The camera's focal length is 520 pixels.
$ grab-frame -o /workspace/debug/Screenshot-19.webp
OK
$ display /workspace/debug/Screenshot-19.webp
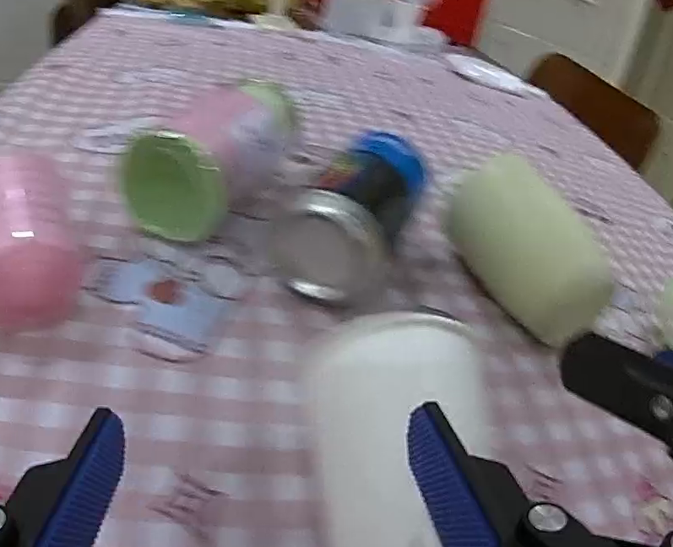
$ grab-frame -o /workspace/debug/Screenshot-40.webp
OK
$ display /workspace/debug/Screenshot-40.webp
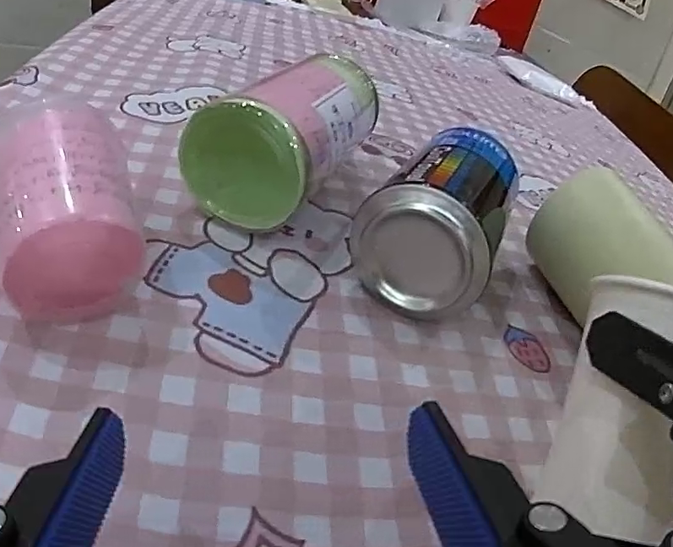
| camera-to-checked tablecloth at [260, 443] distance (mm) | 167 |
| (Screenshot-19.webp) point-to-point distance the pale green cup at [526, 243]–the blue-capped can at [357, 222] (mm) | 104 |
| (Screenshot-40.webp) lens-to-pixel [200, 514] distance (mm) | 140 |
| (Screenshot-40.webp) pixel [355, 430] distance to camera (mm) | 184 |
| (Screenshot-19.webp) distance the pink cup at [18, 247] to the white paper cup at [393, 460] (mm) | 162 |
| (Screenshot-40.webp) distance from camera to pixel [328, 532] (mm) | 149 |
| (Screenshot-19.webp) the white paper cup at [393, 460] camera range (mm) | 151 |
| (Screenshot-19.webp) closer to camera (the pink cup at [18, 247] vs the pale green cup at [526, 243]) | pink cup |
